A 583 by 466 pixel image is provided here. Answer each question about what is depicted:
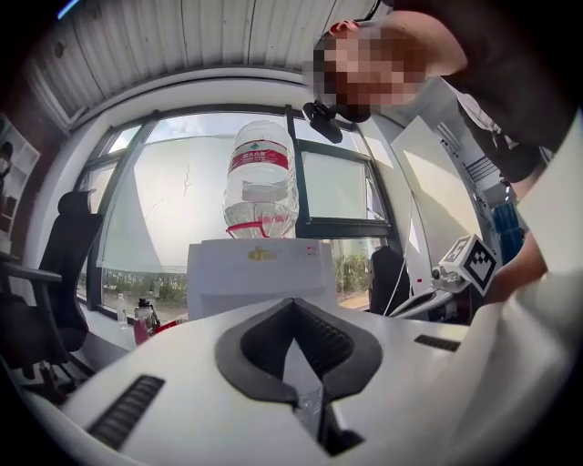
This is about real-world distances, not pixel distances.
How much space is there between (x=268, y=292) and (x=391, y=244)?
4.166 ft

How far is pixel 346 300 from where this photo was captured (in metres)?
1.049

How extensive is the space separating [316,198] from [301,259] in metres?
0.878

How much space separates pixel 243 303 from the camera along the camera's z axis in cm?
21.9

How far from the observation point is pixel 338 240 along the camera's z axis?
3.857 feet

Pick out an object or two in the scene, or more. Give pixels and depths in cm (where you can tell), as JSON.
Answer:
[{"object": "water bottle", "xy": [261, 197]}, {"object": "red label", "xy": [260, 157], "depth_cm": 35.3}]

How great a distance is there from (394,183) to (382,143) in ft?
1.581

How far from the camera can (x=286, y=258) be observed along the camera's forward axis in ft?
0.842

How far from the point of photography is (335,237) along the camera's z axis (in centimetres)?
95.8

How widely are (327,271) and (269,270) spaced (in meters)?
0.119

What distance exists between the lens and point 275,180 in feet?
1.151

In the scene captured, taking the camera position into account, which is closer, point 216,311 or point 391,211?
point 216,311

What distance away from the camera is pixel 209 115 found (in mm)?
1139

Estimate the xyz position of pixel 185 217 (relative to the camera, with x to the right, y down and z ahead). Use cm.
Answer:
(-74.0, -10.5, 82.3)

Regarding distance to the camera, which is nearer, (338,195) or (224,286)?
(224,286)

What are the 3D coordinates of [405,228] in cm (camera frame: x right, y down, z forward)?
(97.2, -3.3, 95.6)

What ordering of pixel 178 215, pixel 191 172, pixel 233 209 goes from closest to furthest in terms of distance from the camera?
1. pixel 233 209
2. pixel 178 215
3. pixel 191 172

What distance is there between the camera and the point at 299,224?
906 millimetres
